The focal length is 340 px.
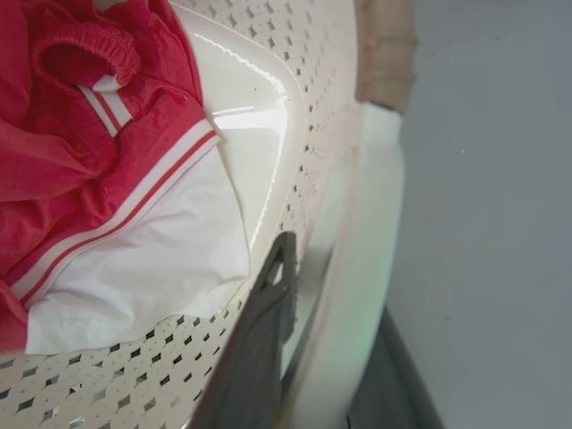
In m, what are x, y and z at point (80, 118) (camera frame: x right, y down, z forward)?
(-0.131, -0.061, 0.224)

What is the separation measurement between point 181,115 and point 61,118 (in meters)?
0.073

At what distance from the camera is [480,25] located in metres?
0.404

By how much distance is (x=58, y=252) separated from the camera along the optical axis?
218mm

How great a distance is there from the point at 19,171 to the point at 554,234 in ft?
1.477

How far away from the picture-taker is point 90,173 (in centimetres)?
22.2

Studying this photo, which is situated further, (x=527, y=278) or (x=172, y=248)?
(x=527, y=278)

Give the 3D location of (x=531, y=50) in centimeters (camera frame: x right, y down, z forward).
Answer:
(30.8, -20.6, 40.5)

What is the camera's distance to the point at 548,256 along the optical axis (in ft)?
1.083

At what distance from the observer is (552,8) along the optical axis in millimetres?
395

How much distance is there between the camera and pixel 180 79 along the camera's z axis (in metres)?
0.237

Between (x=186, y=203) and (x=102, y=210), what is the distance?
0.055m

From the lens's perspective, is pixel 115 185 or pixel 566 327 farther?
pixel 566 327

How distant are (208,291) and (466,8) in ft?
1.451

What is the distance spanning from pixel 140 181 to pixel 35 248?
7.6cm

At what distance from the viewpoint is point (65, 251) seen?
8.62 inches

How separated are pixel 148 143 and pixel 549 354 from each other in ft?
1.425

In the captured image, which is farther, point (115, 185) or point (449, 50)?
point (449, 50)

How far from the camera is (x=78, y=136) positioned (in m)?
0.226

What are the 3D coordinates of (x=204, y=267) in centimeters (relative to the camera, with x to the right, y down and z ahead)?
(-5.6, 3.6, 23.6)

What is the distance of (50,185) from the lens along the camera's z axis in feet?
0.691
